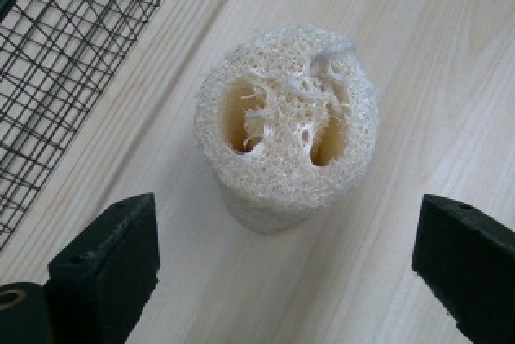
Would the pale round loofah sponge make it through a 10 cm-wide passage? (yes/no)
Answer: yes
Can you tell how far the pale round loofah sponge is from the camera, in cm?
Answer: 11.7 cm
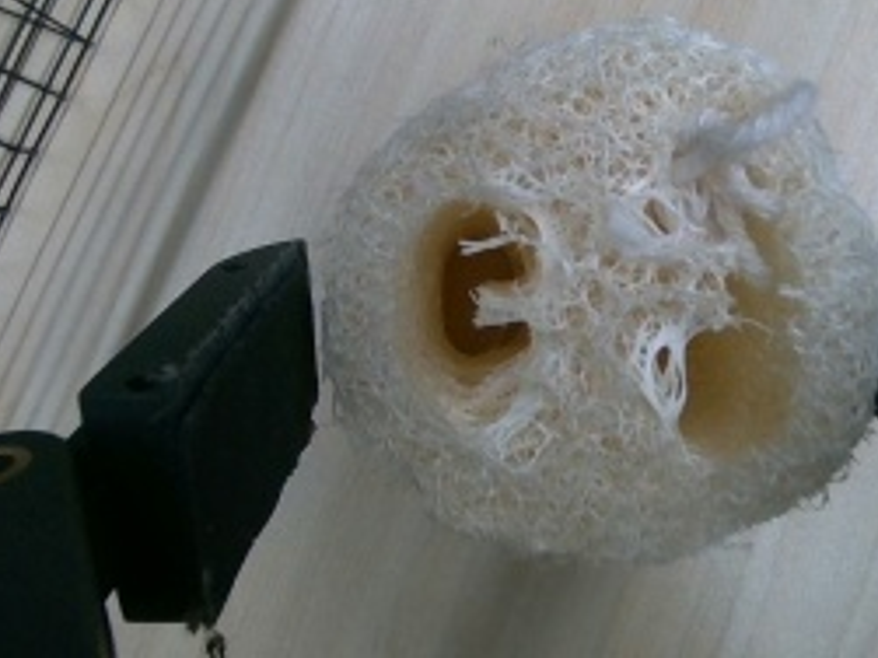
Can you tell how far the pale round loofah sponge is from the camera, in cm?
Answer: 8.2 cm
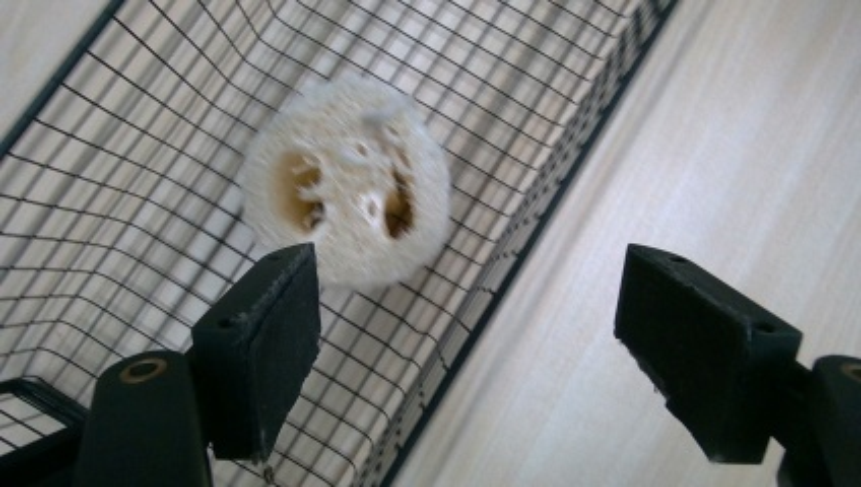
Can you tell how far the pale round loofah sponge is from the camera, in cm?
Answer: 12.7 cm
